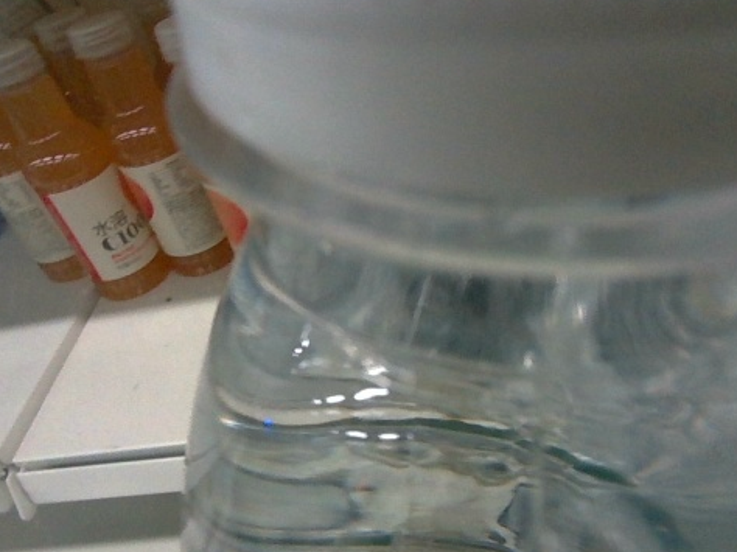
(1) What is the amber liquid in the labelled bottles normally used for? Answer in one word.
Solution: Drinking
(2) For this image, determine the depth of the white shelf near [98, 378].
Solution: About 44.1 cm.
(3) Estimate depth: pixel [111, 31].
Solution: Looks like 41.4 cm.
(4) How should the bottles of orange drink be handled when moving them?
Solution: Grip firmly and keep upright
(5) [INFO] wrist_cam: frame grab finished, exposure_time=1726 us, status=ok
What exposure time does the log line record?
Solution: The log line records an exposure time of 1726 us.
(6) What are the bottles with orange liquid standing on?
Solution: A white shelf
